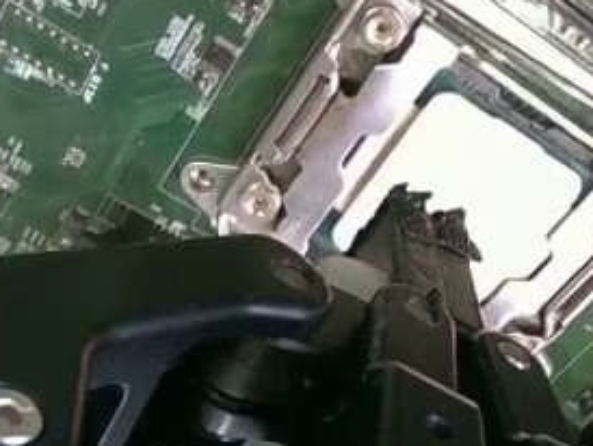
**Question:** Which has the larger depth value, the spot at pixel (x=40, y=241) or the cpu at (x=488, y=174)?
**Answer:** The farther one is the spot at pixel (x=40, y=241).

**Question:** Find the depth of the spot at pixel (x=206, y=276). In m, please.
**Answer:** 0.102 metres.

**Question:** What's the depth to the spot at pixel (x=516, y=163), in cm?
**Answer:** Somewhere near 17.5 centimetres.

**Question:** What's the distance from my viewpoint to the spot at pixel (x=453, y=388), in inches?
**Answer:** It's 4.2 inches away.

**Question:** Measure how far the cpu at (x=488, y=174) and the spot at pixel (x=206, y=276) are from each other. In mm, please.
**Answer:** Roughly 90 millimetres in a straight line.

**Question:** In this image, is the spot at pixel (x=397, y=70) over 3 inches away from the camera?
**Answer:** Yes

